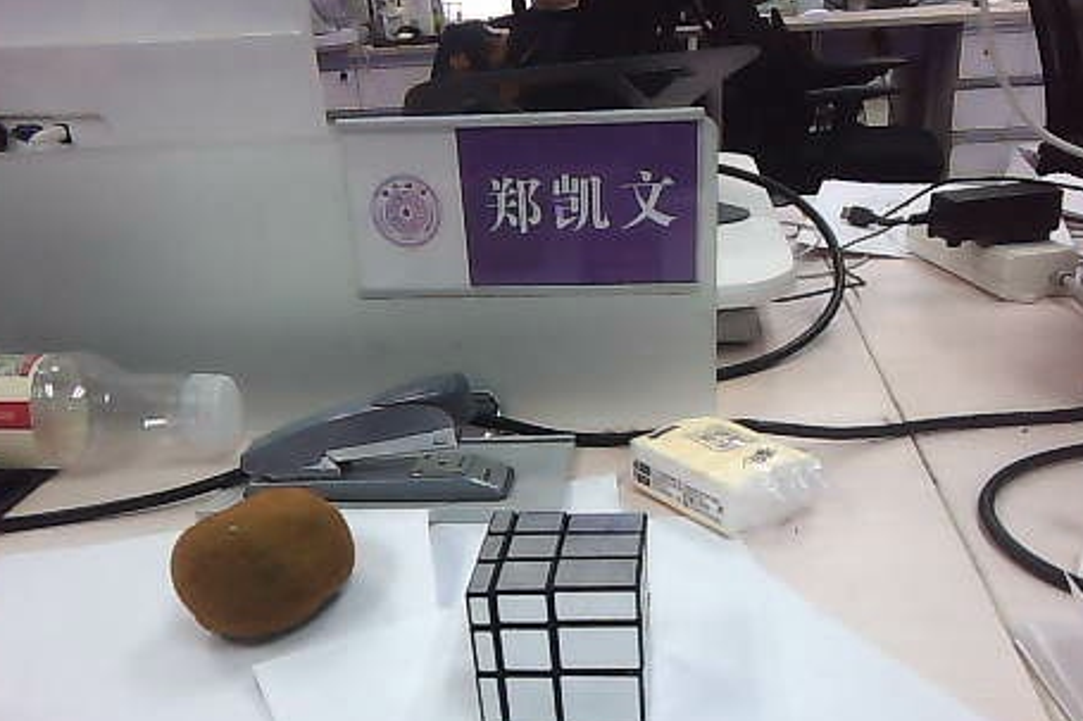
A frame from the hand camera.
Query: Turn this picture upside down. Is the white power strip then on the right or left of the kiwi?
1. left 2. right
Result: 1. left
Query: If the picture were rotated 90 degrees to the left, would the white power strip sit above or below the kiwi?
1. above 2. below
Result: 1. above
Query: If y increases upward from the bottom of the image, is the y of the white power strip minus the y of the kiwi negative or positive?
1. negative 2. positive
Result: 2. positive
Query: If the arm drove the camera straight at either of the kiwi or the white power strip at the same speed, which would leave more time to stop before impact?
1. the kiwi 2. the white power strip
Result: 2. the white power strip
